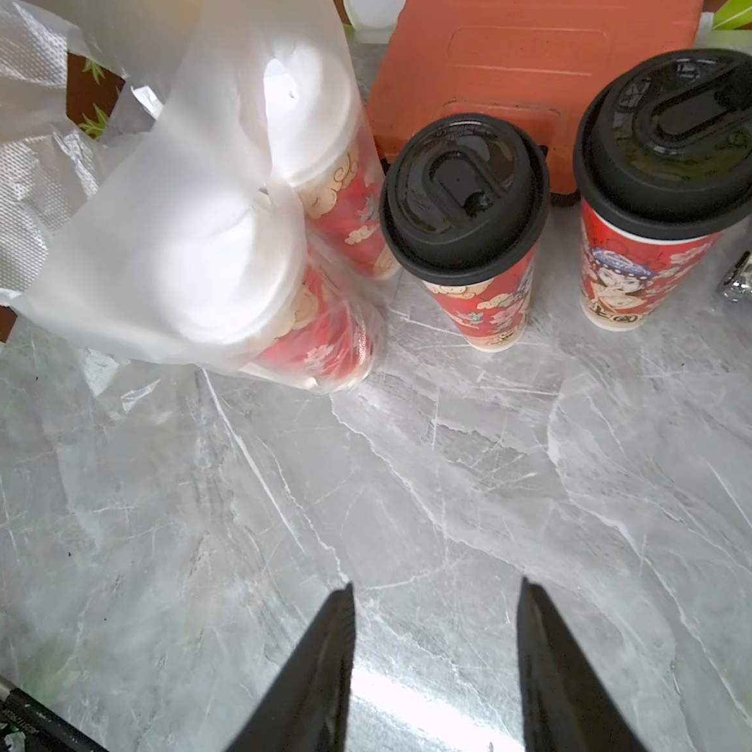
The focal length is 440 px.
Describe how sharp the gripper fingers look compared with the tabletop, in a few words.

Blurrier than the tabletop

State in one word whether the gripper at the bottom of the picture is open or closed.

Open

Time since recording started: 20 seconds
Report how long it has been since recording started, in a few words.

20 seconds

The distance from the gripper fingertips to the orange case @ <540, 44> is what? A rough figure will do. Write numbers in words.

four hundred twenty-seven millimetres

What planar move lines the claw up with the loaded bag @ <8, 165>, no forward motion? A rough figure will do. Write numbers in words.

left one hundred eighty-eight millimetres, then up seventy-five millimetres

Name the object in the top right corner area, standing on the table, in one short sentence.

It is a red patterned paper cup with a black lid.

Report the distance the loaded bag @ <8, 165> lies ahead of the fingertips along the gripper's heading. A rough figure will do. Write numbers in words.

one hundred forty-seven millimetres

